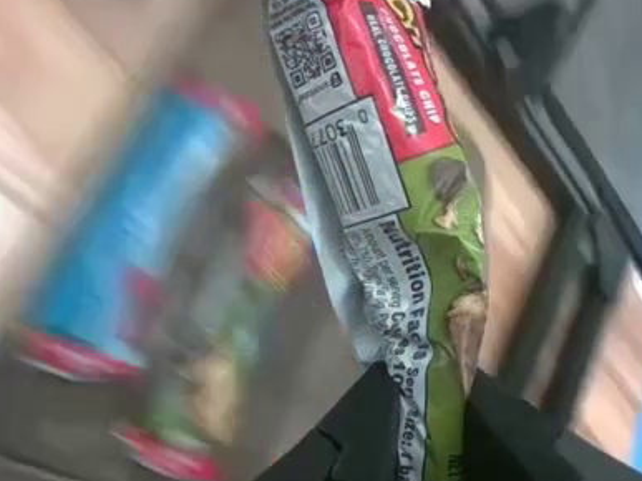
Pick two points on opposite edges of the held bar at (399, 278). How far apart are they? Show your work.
Actual size ~ 3.0 cm
Edges: (329, 294), (486, 259)
Size in the image = sqrt((486 - 329)**2 + (294 - 259)**2) = 161 px
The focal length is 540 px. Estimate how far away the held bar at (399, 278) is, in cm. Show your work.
Depth = focal length * actual size / size in the image = 540 * 3.0 / 161 = 10.1 cm
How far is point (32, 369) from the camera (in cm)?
18.7
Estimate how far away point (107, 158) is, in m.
0.216
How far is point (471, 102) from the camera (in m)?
0.358
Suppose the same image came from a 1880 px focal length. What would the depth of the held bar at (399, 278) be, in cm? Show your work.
Depth = focal length * actual size / size in the image = 1880 * 3.0 / 161 = 35.0 cm
